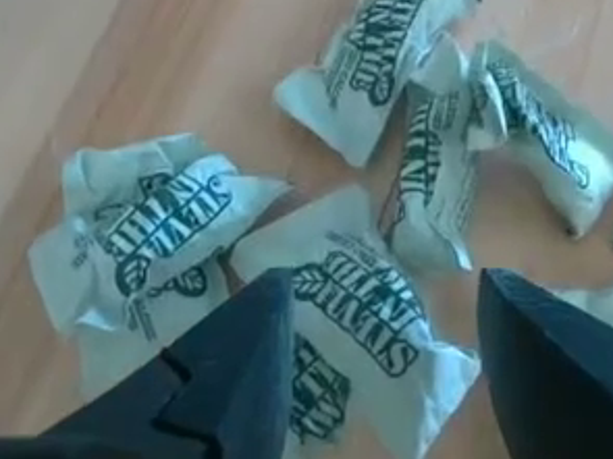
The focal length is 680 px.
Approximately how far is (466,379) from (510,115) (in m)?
0.053

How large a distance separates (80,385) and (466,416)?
7.7 cm

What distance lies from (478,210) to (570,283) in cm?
2.4

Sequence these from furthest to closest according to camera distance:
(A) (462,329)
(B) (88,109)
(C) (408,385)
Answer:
(B) (88,109), (A) (462,329), (C) (408,385)

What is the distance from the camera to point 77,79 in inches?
6.66

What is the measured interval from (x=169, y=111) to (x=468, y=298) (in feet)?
0.271

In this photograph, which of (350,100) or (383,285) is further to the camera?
(350,100)

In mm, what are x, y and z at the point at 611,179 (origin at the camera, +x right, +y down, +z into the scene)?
(65, -11, 141)

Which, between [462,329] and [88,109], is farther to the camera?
[88,109]

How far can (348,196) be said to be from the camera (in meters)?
0.148

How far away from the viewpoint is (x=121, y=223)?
0.134m

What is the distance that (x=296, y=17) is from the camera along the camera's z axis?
0.562 feet

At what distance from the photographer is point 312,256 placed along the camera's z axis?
0.137 m

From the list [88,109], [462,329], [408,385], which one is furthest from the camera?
[88,109]

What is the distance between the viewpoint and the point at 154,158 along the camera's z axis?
0.141 metres

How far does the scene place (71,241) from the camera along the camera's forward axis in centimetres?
13.3

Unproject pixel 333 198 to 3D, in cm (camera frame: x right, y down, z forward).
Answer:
(0.6, -0.7, 14.8)

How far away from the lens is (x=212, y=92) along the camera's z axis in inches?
6.47

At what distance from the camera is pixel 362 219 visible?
0.144 m

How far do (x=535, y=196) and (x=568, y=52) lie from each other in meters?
0.041

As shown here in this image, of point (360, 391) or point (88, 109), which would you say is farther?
point (88, 109)

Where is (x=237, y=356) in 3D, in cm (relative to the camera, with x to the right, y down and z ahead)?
(-0.7, 1.4, 7.6)

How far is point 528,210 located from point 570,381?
7.5 centimetres
